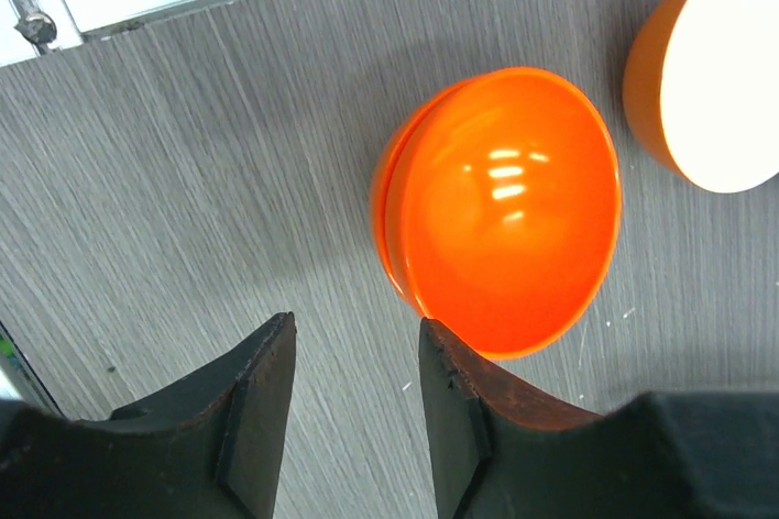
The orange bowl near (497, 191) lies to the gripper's right.
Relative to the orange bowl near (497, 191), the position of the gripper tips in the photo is lower.
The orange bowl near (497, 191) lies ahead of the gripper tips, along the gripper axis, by 0.088 metres.
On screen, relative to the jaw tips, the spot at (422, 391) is lower.
